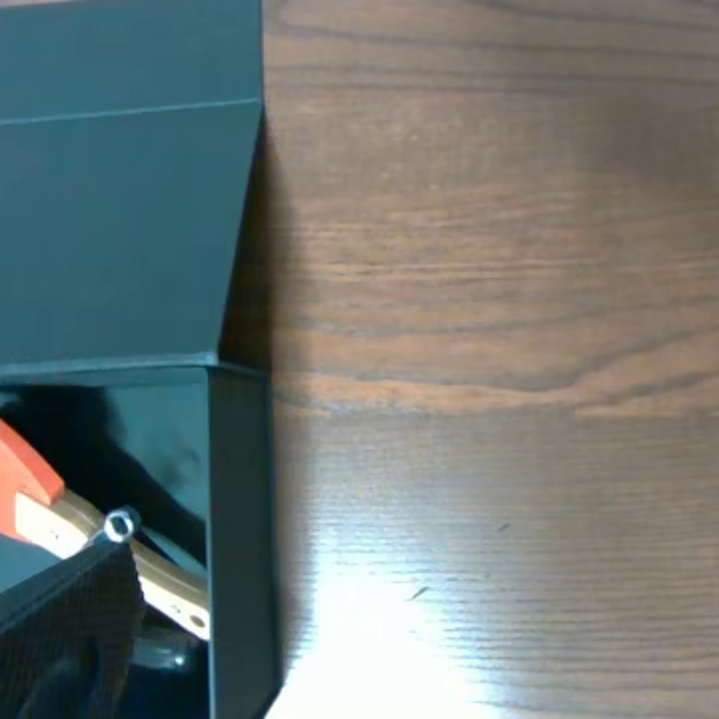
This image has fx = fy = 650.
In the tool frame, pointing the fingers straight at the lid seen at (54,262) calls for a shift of 8 inches left and 1 inch down.
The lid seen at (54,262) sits 13 inches from the gripper's fingertips.
